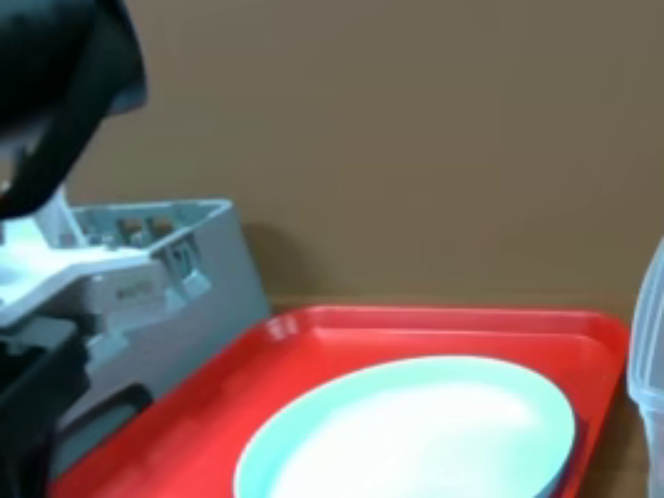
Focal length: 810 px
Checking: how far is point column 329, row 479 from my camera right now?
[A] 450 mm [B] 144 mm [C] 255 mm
[A] 450 mm
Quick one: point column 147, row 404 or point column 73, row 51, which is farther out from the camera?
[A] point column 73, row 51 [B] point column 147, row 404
[B] point column 147, row 404
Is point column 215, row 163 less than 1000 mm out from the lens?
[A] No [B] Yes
[B] Yes
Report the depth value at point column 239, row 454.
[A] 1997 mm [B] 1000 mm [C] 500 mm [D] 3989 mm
[C] 500 mm
